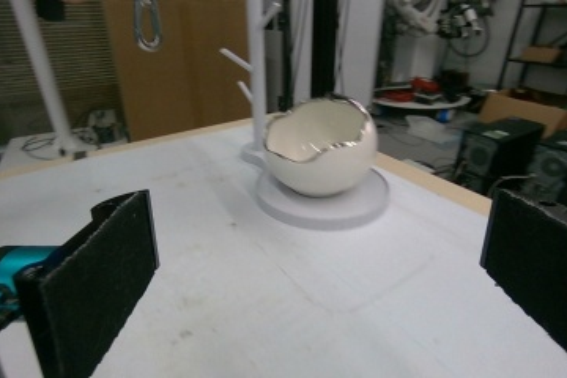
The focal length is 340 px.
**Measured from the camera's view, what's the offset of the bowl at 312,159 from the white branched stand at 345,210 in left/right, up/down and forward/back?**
left: 39 mm / up: 54 mm / back: 27 mm

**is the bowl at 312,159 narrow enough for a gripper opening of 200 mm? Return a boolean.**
true

